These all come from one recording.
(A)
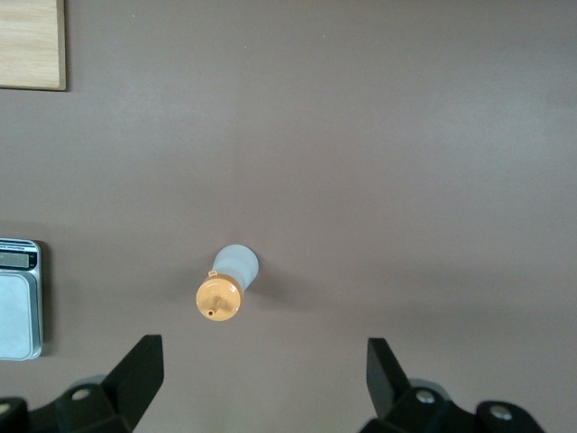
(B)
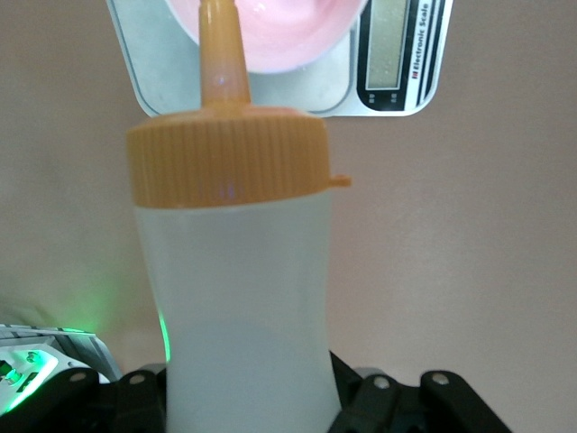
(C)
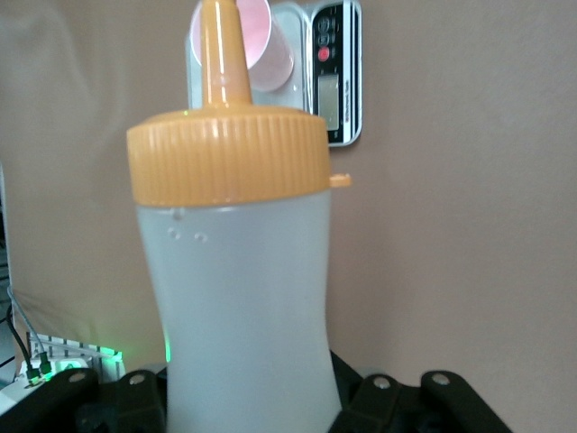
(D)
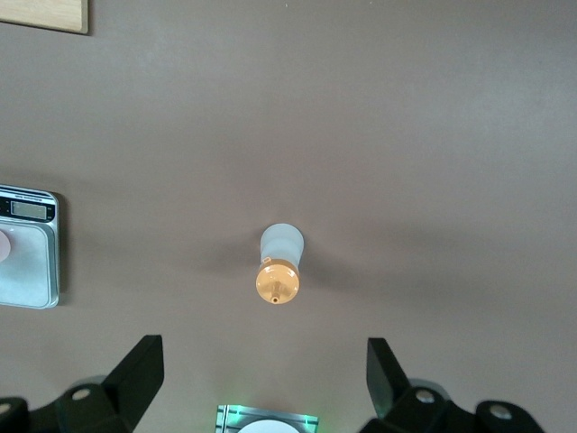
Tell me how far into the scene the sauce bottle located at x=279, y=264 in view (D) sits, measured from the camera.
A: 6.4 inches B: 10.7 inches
B
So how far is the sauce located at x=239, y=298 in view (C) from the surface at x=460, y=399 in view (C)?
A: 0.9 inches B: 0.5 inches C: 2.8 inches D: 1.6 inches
C
